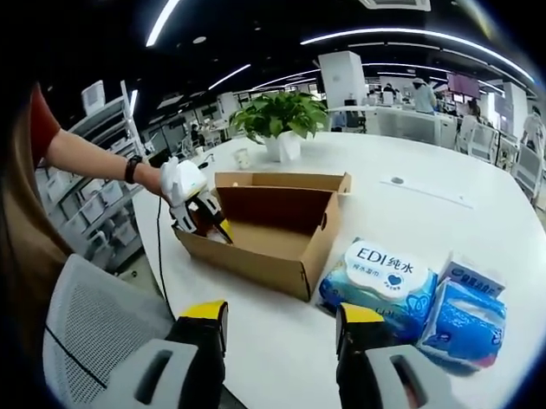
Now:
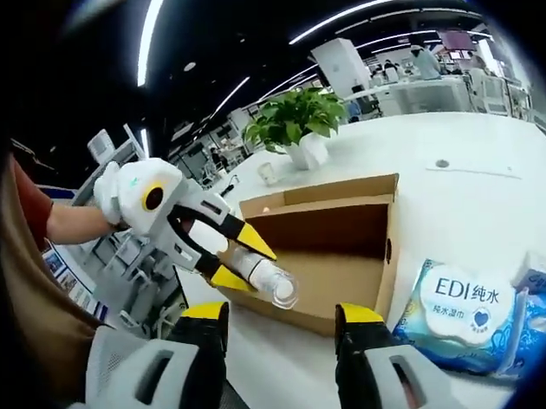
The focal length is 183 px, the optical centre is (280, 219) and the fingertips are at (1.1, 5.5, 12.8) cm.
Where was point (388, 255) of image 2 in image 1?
[323, 224]
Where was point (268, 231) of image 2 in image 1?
[233, 201]
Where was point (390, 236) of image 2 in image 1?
[327, 211]
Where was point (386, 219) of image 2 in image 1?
[327, 201]
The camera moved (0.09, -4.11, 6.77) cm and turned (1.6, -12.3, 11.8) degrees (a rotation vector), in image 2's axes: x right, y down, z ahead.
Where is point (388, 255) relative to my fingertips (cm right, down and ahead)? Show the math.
Match in image 1: (323, 224)
Lens distortion: too large to triangulate
Depth ≈ 15.8 cm
Right of the camera ≈ 10.8 cm
Down from the camera ≈ 3.5 cm
From the fingertips = (right, down, depth) - fingertips = (10.8, 3.5, 15.8) - (1.1, 5.5, 12.8) = (9.7, -2.0, 3.0) cm
If I closed now, would that point be between the fingertips? no
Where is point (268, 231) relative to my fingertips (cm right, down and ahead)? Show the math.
Match in image 1: (233, 201)
Lens distortion: small
Without the rotation = (233, 201) rotated by (-1.6, 12.3, -11.8) degrees = (271, 212)
Parallax in y = 212 - 231 = -19 px
Pixels from centre = 212 - 219 = -7 px
Depth = (focal length · move down - pixels from centre · move ahead) / parallax = (183 · (-4.11) - (-7) · 6.77) / (-19) = (-752.13 - (-47.39)) / (-19) = -704.74 / (-19) = 37.1 cm
Right of the camera = (x - centre x) · depth / focal length = (268 - 280) · 37.1 / 183 = -2.4 cm
Down from the camera = (y - centre y) · depth / focal length = (231 - 219) · 37.1 / 183 = 2.4 cm
From the fingertips = (right, down, depth) - fingertips = (-2.4, 2.4, 37.1) - (1.1, 5.5, 12.8) = (-3.5, -3.1, 24.3) cm
If I closed now, would that point be between the fingertips? no
